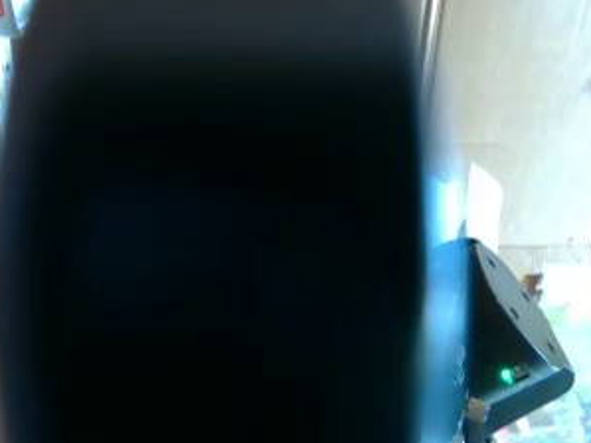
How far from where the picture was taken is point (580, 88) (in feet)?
2.986

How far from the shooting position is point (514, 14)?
84.7 centimetres

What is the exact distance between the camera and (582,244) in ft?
3.427

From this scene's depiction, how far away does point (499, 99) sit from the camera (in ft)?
2.964

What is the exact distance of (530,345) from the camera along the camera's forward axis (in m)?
0.247

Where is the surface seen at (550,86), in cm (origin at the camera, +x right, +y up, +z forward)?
(34.1, 18.2, 90.3)

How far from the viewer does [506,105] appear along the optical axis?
0.910 metres

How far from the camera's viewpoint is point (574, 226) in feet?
3.364

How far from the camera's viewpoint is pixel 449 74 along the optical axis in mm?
876

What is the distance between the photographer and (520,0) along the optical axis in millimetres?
839

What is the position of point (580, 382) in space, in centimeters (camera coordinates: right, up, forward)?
(50.7, -28.9, 119.7)
